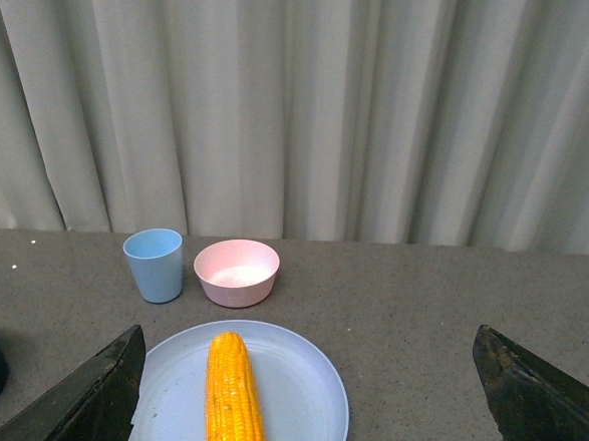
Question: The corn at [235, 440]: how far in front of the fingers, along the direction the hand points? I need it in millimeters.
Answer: 126 millimeters

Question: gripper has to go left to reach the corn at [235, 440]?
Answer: Yep

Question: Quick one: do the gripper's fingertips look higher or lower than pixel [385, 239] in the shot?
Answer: Lower

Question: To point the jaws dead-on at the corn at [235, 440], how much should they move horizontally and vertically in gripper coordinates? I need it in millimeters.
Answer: 35 millimeters to the left, 232 millimeters down

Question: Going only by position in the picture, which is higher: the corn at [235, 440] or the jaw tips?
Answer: The jaw tips

